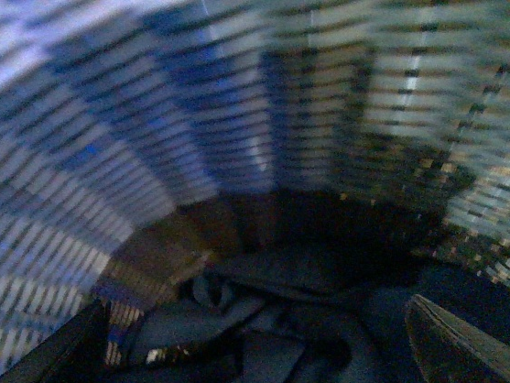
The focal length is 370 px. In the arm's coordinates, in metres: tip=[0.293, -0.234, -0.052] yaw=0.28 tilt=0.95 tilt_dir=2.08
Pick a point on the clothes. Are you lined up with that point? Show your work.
Clothes: at (272, 367)
Spot straight below the gripper: (300, 346)
Error right in the picture ≈ -0.018 m
Error up in the picture ≈ -0.013 m
Picture right, in the arm's axes = (cos(yaw), sin(yaw)) = (cos(0.28), sin(0.28)) = (0.961, 0.276)
Picture up, in the arm's axes = (-sin(yaw), cos(yaw)) = (-0.276, 0.961)
Move = error right · picture right + error up · picture up = -0.018 · (0.961, 0.276) + (-0.013) · (-0.276, 0.961) = (-0.014, -0.017) m
Goal = tip + move = (0.293, -0.234) + (-0.014, -0.017) = (0.279, -0.251) m
Length of the move = √((-0.014)² + (-0.017)²) = 0.022 m
Lined up (within 0.02 m)? 0.022 ≥ 0.02, so no
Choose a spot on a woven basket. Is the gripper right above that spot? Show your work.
Woven basket: at (108, 137)
Spot straight below the gripper: (300, 346)
Error right in the picture ≈ -0.075 m
Error up in the picture ≈ 0.090 m
Picture right, in the arm's axes = (cos(yaw), sin(yaw)) = (cos(0.28), sin(0.28)) = (0.961, 0.276)
Picture up, in the arm's axes = (-sin(yaw), cos(yaw)) = (-0.276, 0.961)
Move = error right · picture right + error up · picture up = -0.075 · (0.961, 0.276) + 0.090 · (-0.276, 0.961) = (-0.097, 0.066) m
Goal = tip + move = (0.293, -0.234) + (-0.097, 0.066) = (0.196, -0.168) m
Length of the move = √((-0.097)² + 0.066²) = 0.117 m
Lined up (within 0.02 m)? 0.117 ≥ 0.02, so no
